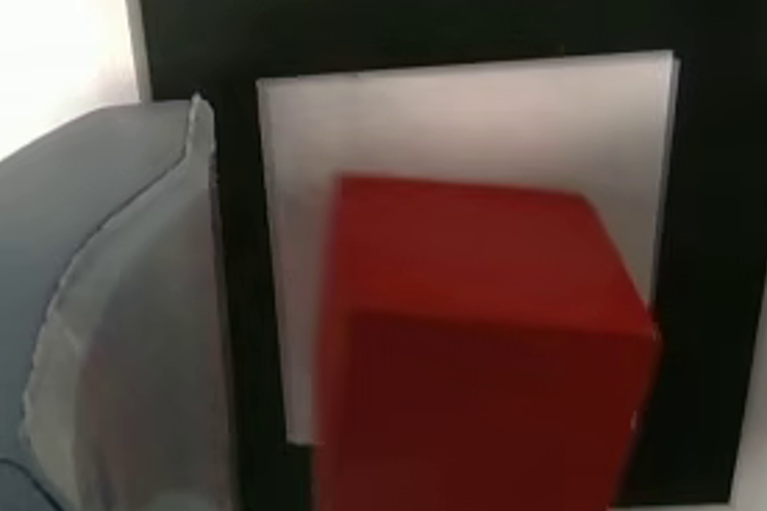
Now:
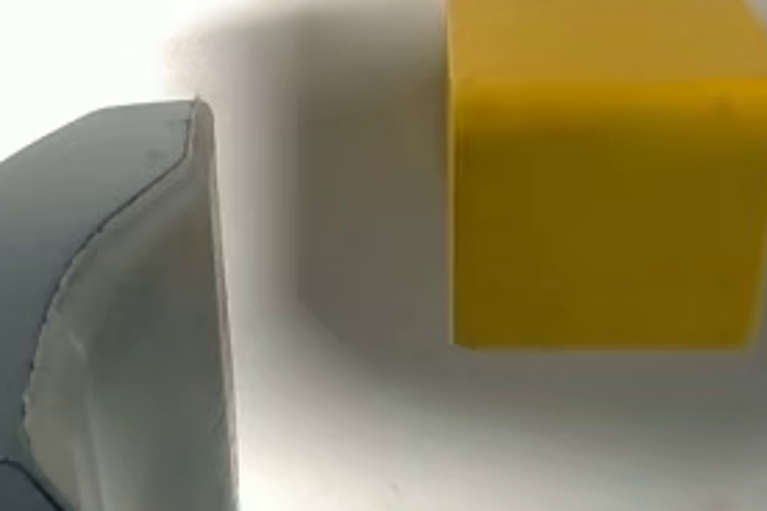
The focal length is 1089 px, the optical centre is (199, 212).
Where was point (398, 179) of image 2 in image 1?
out of view
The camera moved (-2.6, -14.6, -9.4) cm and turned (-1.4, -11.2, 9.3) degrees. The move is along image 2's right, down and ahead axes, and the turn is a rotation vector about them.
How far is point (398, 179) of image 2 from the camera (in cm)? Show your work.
Same point in image 1: out of view, so can't triangulate
Depth ≈ 18.5 cm
